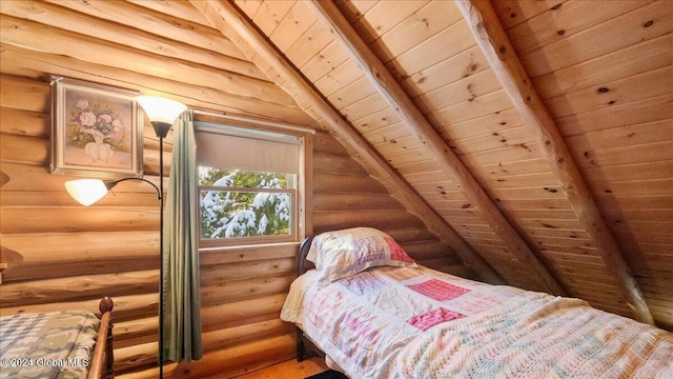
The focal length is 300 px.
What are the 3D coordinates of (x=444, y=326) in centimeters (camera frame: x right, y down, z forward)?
(50, 64, 141)

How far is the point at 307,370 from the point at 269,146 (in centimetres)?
182

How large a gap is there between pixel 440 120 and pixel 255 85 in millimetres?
1471

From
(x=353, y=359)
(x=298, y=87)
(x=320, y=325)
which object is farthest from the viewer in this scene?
(x=298, y=87)

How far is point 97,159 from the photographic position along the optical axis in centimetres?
188

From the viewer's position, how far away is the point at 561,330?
1395 mm

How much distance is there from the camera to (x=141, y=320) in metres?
2.00

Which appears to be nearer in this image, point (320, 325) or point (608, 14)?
point (608, 14)

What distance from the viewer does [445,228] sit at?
3.27 metres

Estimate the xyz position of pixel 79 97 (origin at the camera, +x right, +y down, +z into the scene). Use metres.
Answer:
(-1.56, -0.56, 1.84)

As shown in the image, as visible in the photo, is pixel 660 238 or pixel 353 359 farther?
pixel 660 238

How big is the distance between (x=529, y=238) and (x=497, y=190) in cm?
70

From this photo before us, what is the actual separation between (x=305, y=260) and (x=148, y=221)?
3.95 feet

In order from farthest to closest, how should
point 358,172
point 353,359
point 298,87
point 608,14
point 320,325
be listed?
point 358,172
point 298,87
point 320,325
point 353,359
point 608,14

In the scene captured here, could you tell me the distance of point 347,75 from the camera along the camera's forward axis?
2062 millimetres

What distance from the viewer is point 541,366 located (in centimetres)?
112

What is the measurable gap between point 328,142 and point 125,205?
1.66 metres

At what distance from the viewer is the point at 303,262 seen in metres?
2.56

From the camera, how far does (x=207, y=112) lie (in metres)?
2.24

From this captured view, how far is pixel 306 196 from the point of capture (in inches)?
105

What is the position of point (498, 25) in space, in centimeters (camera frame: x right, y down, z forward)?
(74, -74, 138)

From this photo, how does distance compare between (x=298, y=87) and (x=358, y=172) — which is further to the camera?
(x=358, y=172)

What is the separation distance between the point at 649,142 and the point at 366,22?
1.57 metres
